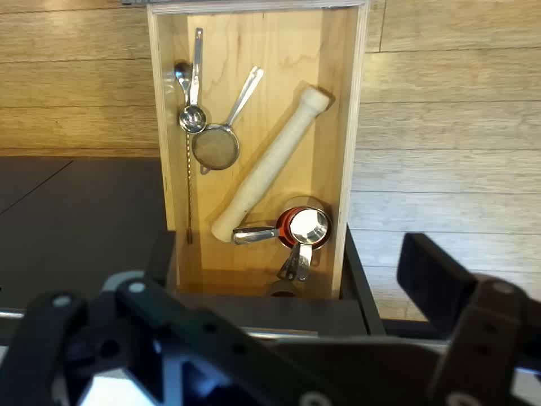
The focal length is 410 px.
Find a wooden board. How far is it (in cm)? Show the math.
Location: (479, 124)
Edge pixels: (462, 102), (462, 149)
Apparent size = 149 - 102 = 47 px
Physical size ≈ 12.8 cm
Distance from the camera = focal length · physical size / apparent size = 410 · 12.8 / 47 = 111.7 cm
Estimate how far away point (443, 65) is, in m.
1.08
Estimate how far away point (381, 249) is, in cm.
132.8
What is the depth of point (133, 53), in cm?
126.4
